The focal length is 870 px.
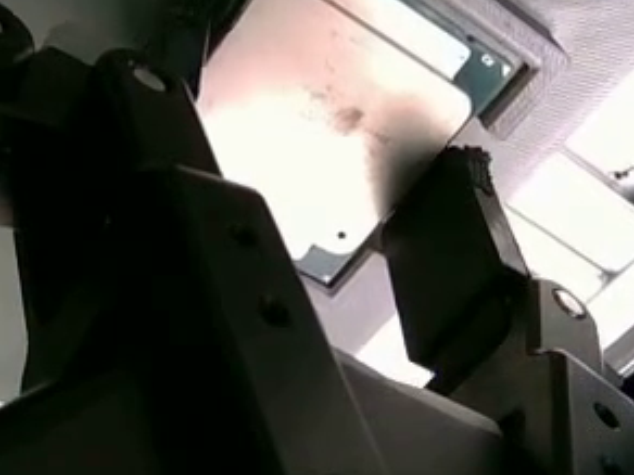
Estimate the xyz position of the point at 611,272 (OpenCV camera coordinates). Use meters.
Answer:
(0.065, 0.008, 0.195)

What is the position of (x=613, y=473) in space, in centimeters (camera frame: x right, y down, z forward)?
(3.2, 2.6, 9.4)

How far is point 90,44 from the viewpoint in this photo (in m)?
0.15

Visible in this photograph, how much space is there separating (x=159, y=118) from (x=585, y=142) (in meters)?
0.10

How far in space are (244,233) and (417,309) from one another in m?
0.06

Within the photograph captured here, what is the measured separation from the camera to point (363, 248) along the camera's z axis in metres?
0.16

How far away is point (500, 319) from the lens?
12.7 centimetres

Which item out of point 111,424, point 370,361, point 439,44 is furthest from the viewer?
point 370,361

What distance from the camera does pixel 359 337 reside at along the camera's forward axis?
190mm

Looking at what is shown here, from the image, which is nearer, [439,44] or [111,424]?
[111,424]

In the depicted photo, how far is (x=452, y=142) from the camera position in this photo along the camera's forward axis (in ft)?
0.53

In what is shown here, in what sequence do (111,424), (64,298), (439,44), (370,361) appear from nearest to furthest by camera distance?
(111,424) → (64,298) → (439,44) → (370,361)

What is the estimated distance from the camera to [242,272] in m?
0.09

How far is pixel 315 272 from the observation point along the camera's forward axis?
0.16 m

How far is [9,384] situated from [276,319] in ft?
0.41

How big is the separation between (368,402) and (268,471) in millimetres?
25

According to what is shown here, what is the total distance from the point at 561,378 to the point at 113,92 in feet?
0.22

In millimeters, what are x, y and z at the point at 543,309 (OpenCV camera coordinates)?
(31, 10, 121)

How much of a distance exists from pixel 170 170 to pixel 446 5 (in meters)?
0.06

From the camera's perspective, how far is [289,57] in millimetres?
136

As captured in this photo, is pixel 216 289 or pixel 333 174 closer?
pixel 216 289

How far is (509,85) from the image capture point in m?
0.15

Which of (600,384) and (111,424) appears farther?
(600,384)
